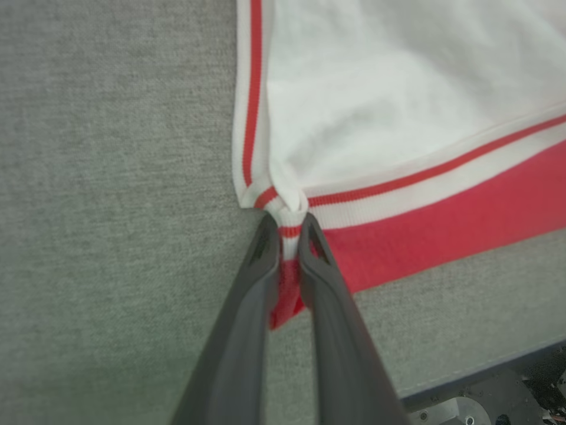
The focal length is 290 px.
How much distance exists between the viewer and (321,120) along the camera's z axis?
0.099 meters

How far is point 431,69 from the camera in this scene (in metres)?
0.108

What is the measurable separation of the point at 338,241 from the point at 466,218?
0.181 ft

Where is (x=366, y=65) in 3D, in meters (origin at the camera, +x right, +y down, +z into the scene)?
(0.030, -0.053, 0.103)

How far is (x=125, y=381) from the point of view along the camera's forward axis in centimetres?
9.5

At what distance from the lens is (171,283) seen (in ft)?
0.310

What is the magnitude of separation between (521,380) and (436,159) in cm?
45.8

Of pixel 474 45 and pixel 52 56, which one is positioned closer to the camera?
pixel 52 56

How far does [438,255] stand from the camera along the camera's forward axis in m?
0.115

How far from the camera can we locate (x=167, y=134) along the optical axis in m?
0.090

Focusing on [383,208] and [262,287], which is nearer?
[262,287]

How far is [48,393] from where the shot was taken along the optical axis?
3.58 inches

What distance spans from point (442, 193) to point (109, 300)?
0.415ft

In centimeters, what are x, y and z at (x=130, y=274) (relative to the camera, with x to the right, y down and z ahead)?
(-4.9, 2.0, 9.2)

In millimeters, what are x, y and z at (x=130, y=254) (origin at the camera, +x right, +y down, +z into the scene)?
(-49, 13, 91)

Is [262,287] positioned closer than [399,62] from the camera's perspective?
Yes

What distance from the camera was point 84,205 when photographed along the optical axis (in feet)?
0.287

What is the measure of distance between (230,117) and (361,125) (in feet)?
0.152

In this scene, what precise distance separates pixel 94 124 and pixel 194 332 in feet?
0.244

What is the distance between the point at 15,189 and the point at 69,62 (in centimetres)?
4.2

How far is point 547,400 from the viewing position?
38.1cm
